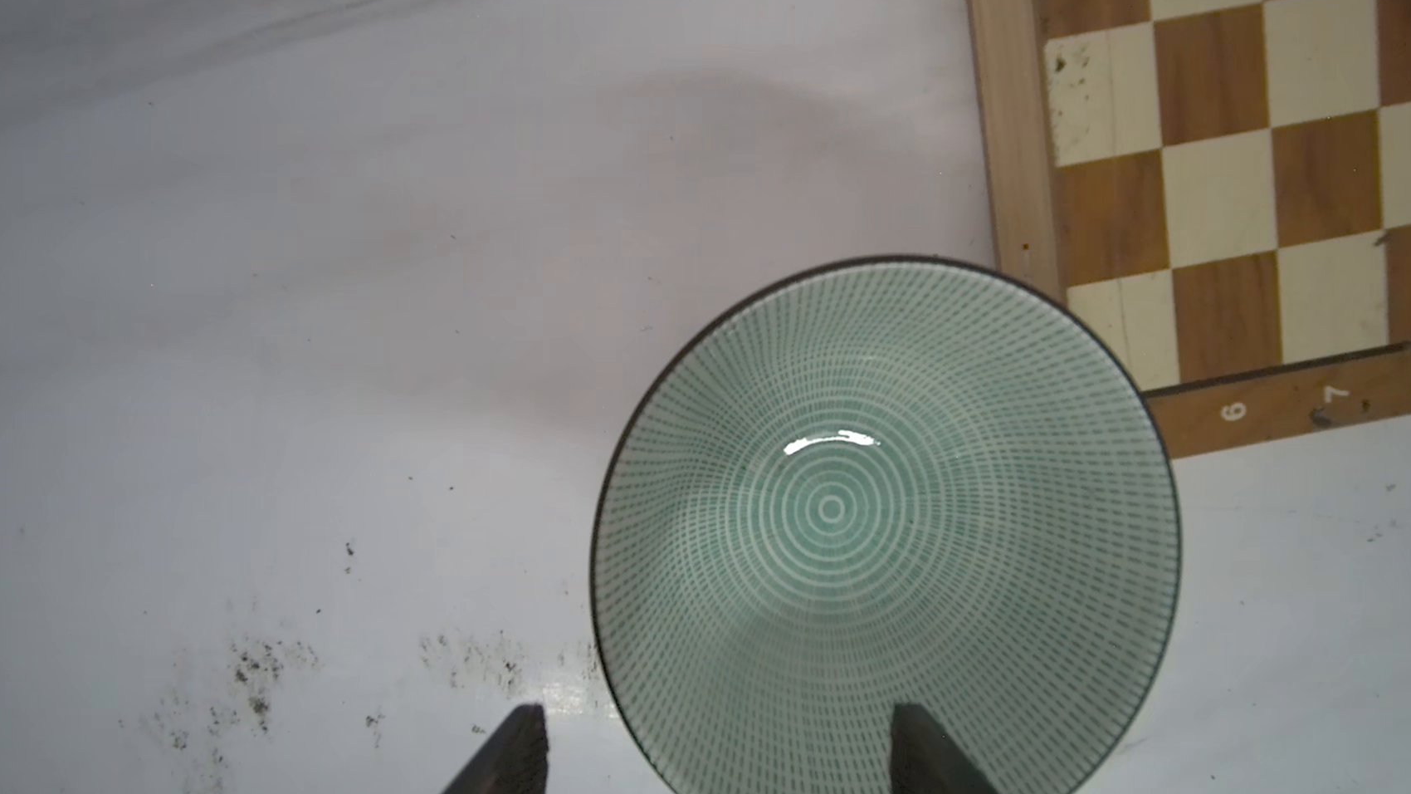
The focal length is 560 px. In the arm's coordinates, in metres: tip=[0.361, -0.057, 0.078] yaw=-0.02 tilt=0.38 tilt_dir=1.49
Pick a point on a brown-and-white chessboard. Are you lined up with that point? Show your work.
Brown-and-white chessboard: pixel (1257, 105)
Spot straight below the gripper: (711, 629)
Error right in the picture: about 0.125 m
Error up in the picture: about 0.115 m
Picture right, in the arm's axes = (cos(yaw), sin(yaw)) = (cos(-0.02), sin(-0.02)) = (1.000, -0.020)
Picture up, in the arm's axes = (-sin(yaw), cos(yaw)) = (0.020, 1.000)
Move = error right * picture right + error up * picture up = 0.125 * (1.000, -0.020) + 0.115 * (0.020, 1.000) = (0.127, 0.113) m
Goal = tip + move = (0.361, -0.057) + (0.127, 0.113) = (0.488, 0.056) m
Distance to move = sqrt(0.127^2 + 0.113^2) = 0.170 m
Lined up (within 0.02 m)? 0.170 >= 0.02, so no
